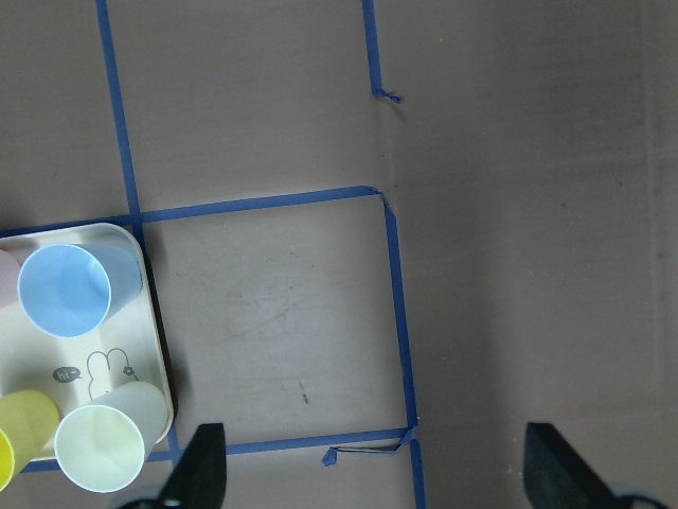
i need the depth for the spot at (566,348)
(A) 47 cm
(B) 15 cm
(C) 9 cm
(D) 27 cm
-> (A) 47 cm
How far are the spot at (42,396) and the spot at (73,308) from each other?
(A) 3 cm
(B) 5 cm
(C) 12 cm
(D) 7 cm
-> (C) 12 cm
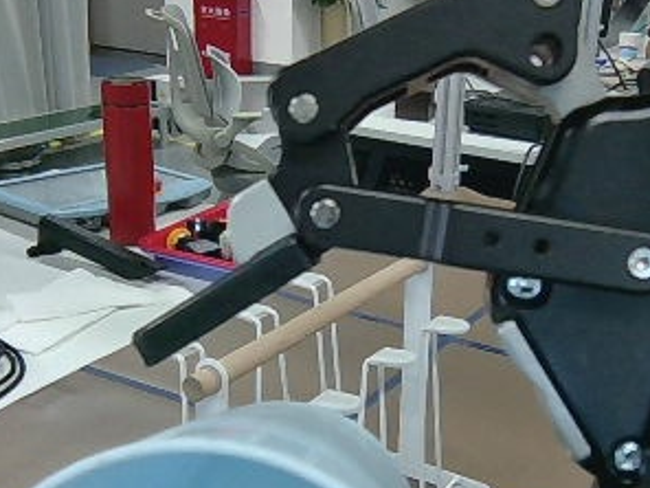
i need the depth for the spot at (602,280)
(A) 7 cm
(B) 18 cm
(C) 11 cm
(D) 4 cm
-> (B) 18 cm
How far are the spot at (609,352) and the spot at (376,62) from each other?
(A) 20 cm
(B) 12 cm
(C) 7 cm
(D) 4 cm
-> (C) 7 cm
